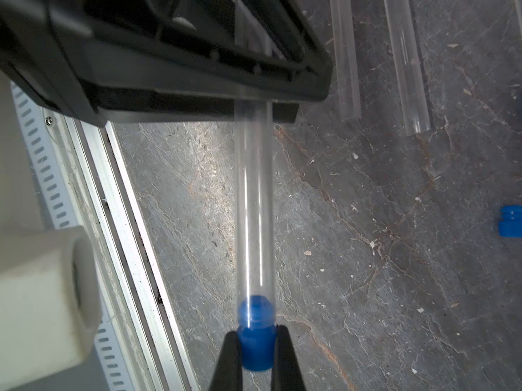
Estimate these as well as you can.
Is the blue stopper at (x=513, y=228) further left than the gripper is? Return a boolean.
False
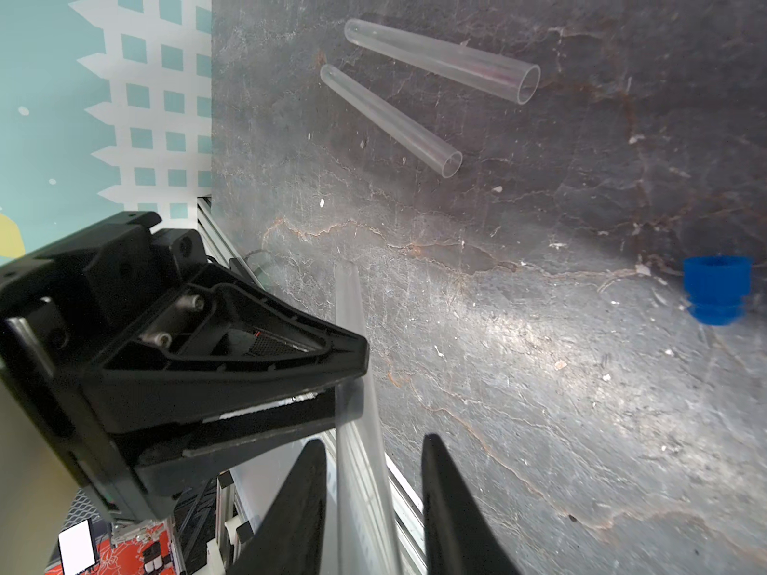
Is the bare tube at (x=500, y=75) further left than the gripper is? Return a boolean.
False
